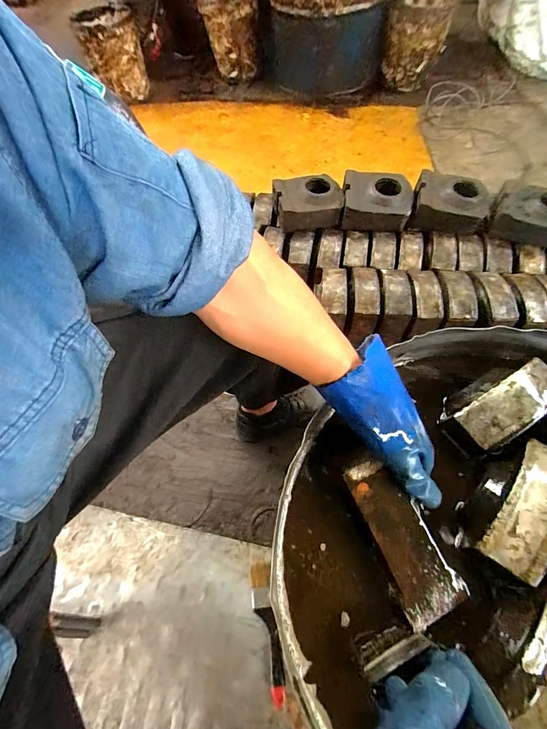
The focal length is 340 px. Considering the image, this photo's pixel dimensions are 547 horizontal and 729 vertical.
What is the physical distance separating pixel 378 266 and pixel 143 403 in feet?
2.446

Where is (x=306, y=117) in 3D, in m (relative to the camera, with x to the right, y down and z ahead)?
(0.165, -1.234, 1.693)

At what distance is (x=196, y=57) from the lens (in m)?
2.175

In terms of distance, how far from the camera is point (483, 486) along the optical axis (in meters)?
0.420

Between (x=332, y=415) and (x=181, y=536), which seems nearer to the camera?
(x=332, y=415)

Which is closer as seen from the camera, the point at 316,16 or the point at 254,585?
the point at 254,585

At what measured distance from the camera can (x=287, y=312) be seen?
12.73 inches

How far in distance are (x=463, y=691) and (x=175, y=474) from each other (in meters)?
0.674

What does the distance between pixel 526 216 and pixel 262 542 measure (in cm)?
102.6

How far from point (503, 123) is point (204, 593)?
238.9 centimetres

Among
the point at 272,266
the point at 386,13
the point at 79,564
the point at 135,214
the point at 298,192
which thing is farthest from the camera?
the point at 386,13

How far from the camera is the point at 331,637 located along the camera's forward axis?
0.366 metres

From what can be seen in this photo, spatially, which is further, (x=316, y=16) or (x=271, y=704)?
(x=316, y=16)

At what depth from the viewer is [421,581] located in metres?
0.361

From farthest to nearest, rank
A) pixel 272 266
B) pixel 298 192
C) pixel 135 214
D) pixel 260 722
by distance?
pixel 298 192 > pixel 260 722 > pixel 272 266 > pixel 135 214

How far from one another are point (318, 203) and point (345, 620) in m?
0.940

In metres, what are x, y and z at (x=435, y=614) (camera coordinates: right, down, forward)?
(0.168, 0.259, 0.351)

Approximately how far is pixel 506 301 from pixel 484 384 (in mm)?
478

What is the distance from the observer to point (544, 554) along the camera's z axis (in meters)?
0.346

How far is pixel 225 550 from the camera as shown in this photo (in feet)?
2.289

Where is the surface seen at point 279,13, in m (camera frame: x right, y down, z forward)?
(0.030, -1.739, 1.680)

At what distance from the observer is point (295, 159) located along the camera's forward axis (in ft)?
5.003

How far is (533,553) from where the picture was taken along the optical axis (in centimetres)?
34.8
